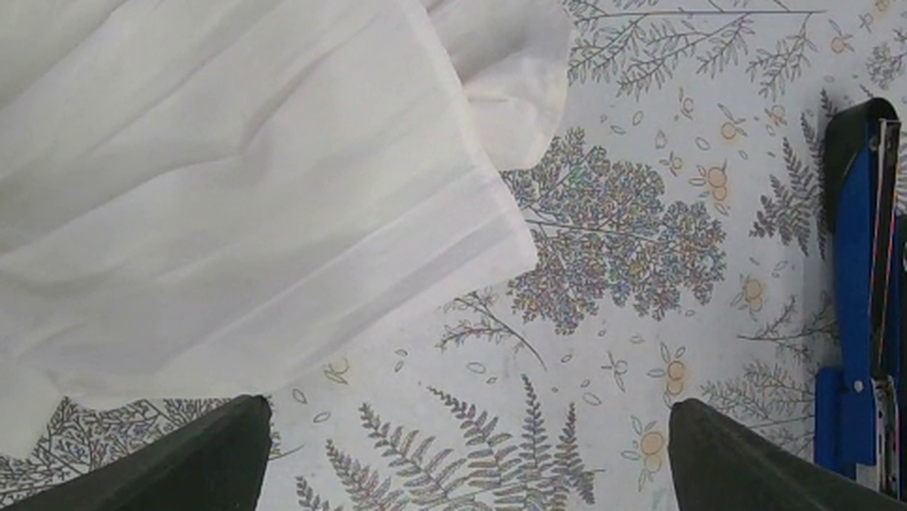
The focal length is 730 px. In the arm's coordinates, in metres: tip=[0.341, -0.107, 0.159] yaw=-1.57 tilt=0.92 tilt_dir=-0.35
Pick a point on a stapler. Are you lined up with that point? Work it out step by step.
Stapler: pixel (883, 310)
Going straight down, the gripper lands at: (333, 359)
Gap right in the image ≈ 0.280 m
Gap up in the image ≈ 0.014 m
Image right, in the arm's axes = (cos(yaw), sin(yaw)) = (cos(-1.57), sin(-1.57)) = (0.001, -1.000)
Image up, in the arm's axes = (-sin(yaw), cos(yaw)) = (1.000, 0.001)
Move = gap right × image right + gap up × image up = 0.280 × (0.001, -1.000) + 0.014 × (1.000, 0.001) = (0.014, -0.280) m
Goal = tip + move = (0.341, -0.107) + (0.014, -0.280) = (0.355, -0.387) m
Distance to move = √(0.014² + (-0.280)²) = 0.280 m
Lined up (within 0.02 m)? 0.280 ≥ 0.02, so no
